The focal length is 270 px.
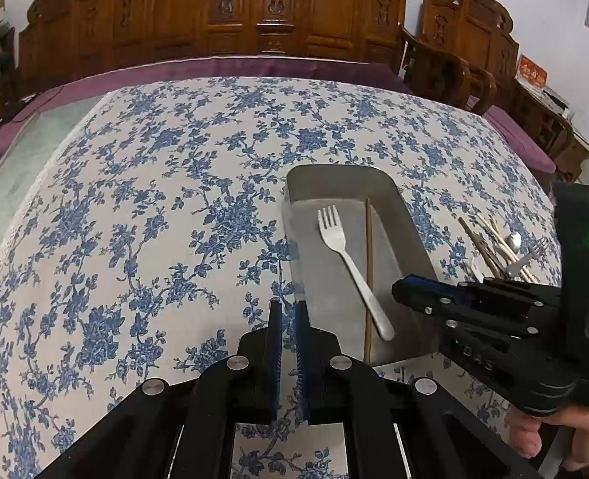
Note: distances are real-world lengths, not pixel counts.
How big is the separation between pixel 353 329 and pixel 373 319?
0.023m

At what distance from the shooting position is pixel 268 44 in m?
0.975

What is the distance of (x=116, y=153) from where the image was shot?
14.03 inches

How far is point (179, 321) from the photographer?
0.226 metres

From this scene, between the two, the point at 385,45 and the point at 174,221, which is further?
the point at 385,45

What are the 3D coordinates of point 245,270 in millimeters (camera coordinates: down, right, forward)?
(31, -48, 265)

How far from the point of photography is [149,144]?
0.372m

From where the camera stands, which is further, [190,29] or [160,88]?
[190,29]

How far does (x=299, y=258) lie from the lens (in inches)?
10.88

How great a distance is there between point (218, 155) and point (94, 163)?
0.214 metres

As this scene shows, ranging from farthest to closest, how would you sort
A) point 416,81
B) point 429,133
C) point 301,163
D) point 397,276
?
point 416,81 → point 429,133 → point 301,163 → point 397,276

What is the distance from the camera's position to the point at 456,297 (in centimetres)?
15.9

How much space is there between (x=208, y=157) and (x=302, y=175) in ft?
0.504

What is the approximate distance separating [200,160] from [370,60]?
3.638 ft

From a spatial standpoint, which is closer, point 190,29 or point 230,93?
point 230,93

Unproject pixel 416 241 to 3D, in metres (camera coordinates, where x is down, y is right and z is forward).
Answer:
(0.002, 0.123, 0.257)

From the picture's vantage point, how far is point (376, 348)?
23.0 cm

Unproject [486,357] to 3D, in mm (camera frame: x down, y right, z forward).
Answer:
(54, 89, 94)

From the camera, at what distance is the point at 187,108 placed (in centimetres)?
44.4

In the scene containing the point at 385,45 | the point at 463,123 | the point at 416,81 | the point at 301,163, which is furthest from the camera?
the point at 385,45

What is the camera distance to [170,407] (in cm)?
6.1

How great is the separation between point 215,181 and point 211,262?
119 mm

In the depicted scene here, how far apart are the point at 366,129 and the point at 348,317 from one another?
13.63 inches
